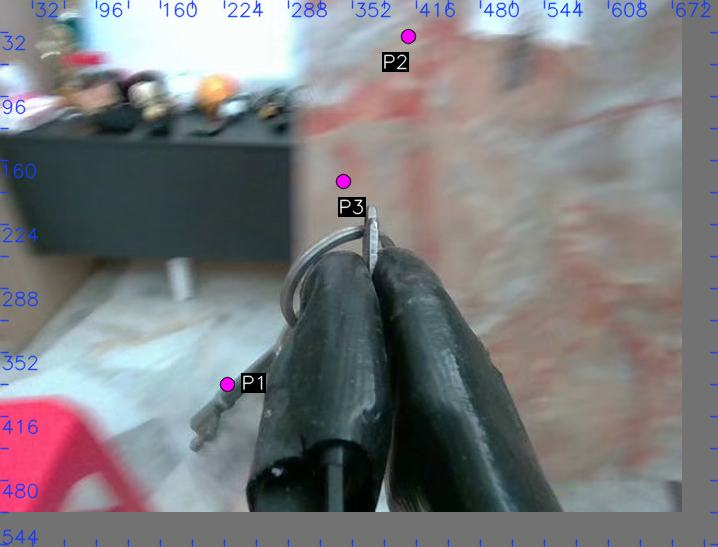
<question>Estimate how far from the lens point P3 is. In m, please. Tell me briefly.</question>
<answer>0.426 metres.</answer>
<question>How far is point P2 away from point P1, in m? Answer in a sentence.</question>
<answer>I'd say 0.928 metres.</answer>
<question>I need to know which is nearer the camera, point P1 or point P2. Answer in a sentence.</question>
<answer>The closer one is point P2.</answer>
